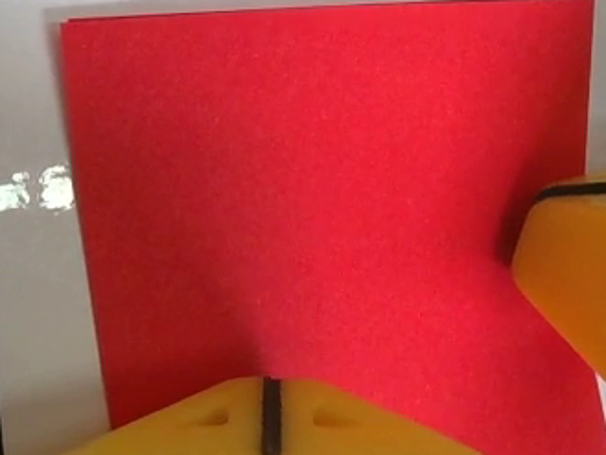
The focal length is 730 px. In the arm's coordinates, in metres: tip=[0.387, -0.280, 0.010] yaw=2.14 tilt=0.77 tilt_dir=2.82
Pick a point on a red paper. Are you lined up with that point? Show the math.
Red paper: pixel (319, 203)
Spot straight below the gripper: (255, 407)
Gap right in the image ≈ 0.009 m
Gap up in the image ≈ 0.027 m
Image right, in the arm's axes = (cos(yaw), sin(yaw)) = (cos(2.14), sin(2.14)) = (-0.539, 0.842)
Image up, in the arm's axes = (-sin(yaw), cos(yaw)) = (-0.842, -0.539)
Move = gap right * image right + gap up * image up = 0.009 * (-0.539, 0.842) + 0.027 * (-0.842, -0.539) = (-0.028, -0.007) m
Target = tip + move = (0.387, -0.280) + (-0.028, -0.007) = (0.359, -0.287) m
Length of the move = sqrt((-0.028)^2 + (-0.007)^2) = 0.029 m
Lined up (within 0.02 m)? 0.029 >= 0.02, so no
